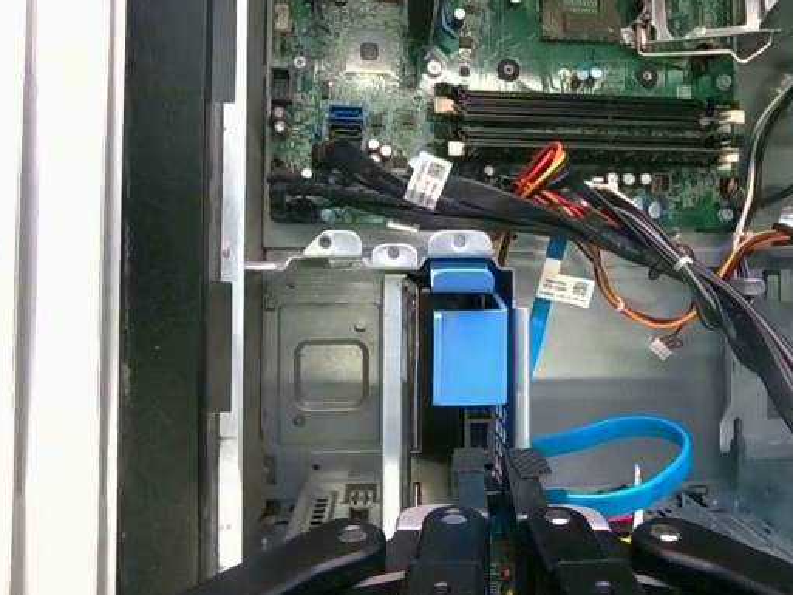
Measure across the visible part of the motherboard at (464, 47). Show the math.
Physical span ≈ 23.1 cm
Endpoints: (271, 47), (722, 47)
Span in pixels = 722 - 271 = 451 px
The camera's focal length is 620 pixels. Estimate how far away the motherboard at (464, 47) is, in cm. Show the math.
Depth = focal length · physical span / span in pixels = 620 · 23.1 / 451 = 31.8 cm
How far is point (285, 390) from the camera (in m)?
0.311
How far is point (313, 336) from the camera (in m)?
0.314
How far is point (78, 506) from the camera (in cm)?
30.3
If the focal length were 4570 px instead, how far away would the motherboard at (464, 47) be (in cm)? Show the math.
Depth = focal length · physical span / span in pixels = 4570 · 23.1 / 451 = 234.1 cm
